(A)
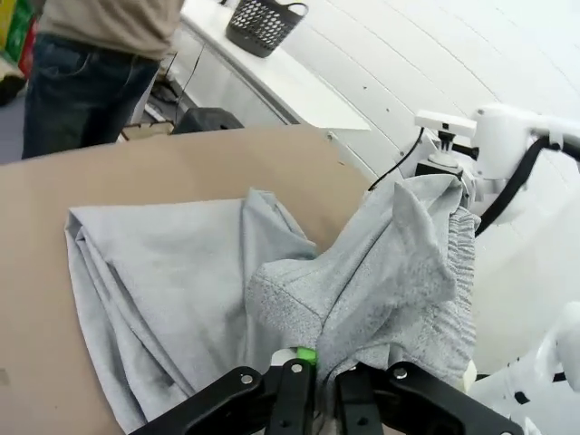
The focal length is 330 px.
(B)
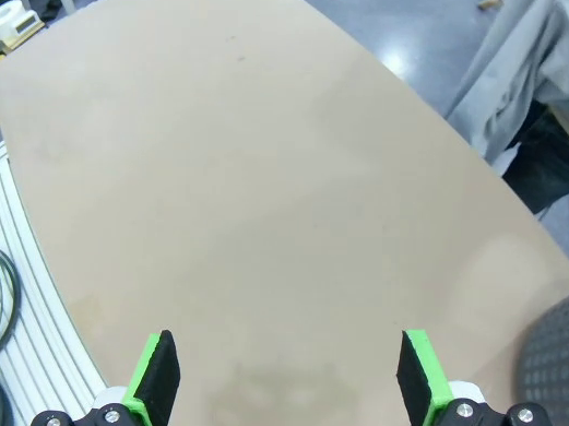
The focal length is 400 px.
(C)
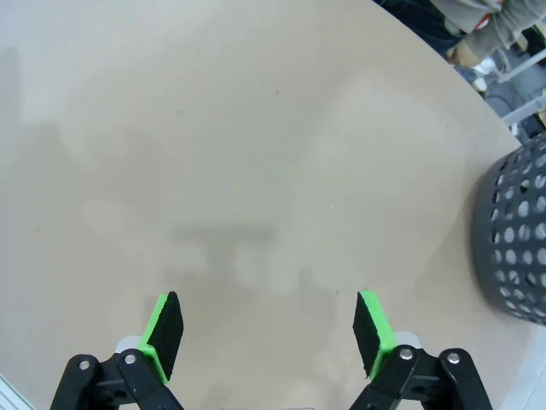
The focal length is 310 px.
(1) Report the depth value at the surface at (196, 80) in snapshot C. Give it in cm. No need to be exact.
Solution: 26
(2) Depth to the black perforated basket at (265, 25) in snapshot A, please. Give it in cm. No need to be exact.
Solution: 96
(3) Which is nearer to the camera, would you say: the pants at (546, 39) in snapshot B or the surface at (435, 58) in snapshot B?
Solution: pants at (546, 39) in snapshot B
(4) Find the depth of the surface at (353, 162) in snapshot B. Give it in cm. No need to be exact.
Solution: 53
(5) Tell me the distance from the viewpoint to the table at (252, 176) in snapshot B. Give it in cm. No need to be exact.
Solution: 52
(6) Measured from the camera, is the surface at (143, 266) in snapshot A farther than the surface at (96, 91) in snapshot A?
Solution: No.
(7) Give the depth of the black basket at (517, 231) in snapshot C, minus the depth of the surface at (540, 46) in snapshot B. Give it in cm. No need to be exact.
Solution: -28
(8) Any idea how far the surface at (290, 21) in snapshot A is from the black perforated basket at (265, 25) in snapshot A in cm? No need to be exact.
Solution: 9
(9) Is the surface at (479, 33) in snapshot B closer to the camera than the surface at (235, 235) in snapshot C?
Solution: No.
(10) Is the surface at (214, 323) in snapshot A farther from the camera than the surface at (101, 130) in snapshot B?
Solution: No.
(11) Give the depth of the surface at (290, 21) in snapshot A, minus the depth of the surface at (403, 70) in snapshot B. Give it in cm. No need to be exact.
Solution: -84
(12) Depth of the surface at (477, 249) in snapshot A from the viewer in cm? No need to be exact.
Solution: 159
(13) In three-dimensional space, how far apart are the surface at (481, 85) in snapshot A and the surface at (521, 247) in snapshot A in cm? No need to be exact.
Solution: 89
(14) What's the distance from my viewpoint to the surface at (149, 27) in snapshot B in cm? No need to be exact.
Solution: 65
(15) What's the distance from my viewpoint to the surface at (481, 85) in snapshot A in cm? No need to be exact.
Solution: 139
